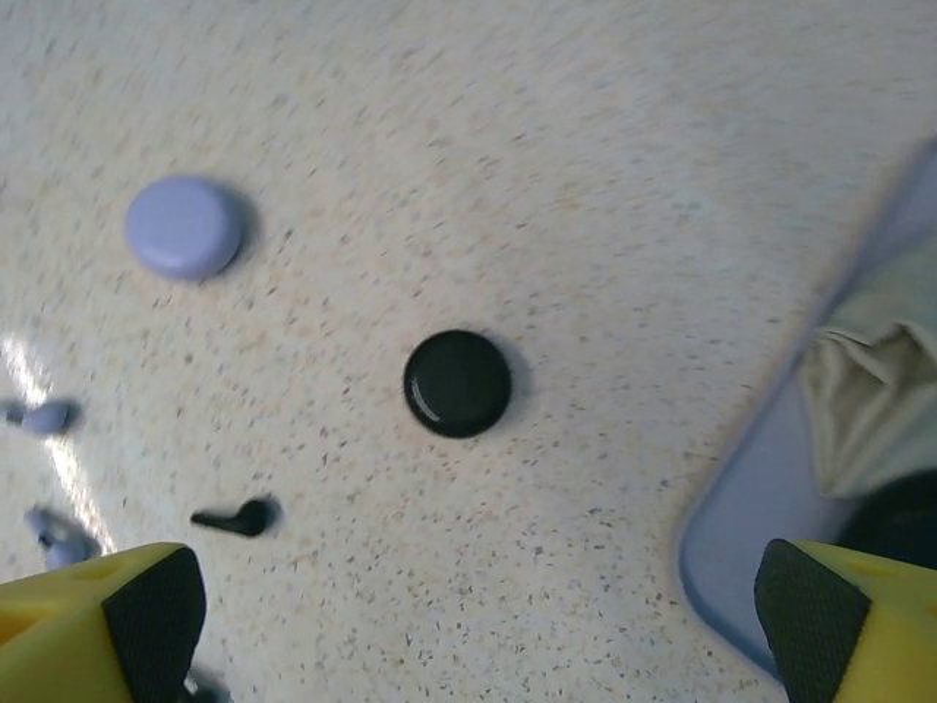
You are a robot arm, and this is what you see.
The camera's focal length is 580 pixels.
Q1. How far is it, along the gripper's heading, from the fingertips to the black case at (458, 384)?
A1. approximately 15.2 centimeters

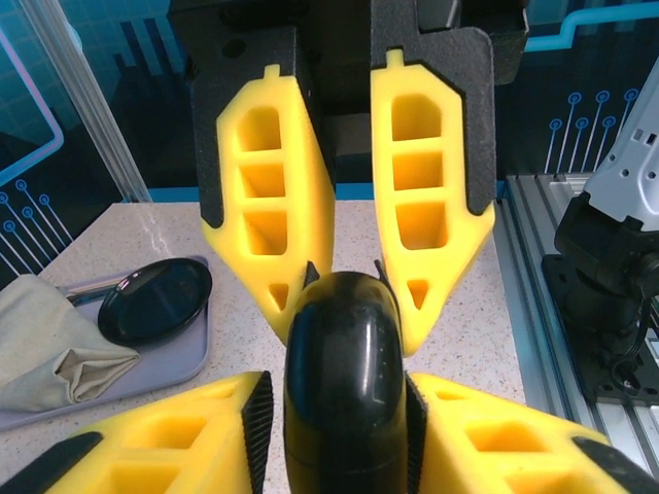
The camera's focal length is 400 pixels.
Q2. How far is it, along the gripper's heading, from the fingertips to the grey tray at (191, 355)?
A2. approximately 28.6 centimeters

